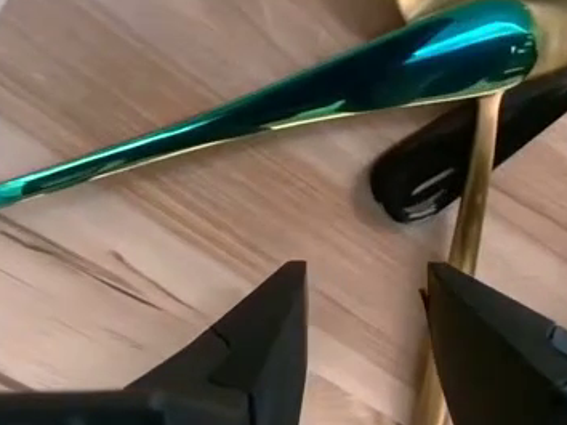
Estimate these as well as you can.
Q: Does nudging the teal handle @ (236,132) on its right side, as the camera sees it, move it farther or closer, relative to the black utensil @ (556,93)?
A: farther
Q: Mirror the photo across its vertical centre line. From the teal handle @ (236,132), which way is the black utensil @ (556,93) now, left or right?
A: left
